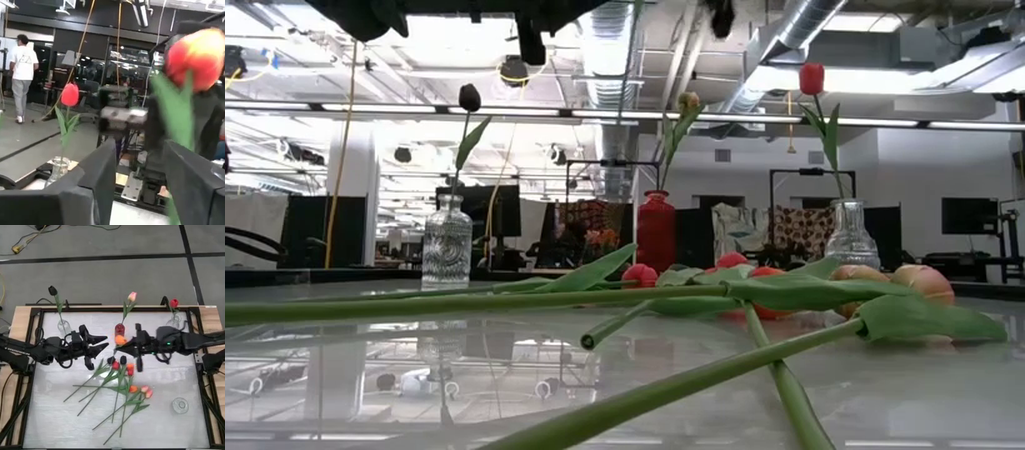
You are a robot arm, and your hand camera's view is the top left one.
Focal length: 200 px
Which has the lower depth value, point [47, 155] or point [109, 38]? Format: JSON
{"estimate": "point [47, 155]"}

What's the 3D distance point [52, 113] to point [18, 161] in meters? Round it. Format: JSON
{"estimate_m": 2.3}

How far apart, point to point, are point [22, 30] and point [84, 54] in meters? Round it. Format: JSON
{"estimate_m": 1.7}

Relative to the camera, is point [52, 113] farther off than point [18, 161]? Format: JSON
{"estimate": true}

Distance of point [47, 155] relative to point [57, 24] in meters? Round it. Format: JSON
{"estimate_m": 3.4}

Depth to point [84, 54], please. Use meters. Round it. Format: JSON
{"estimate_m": 4.8}

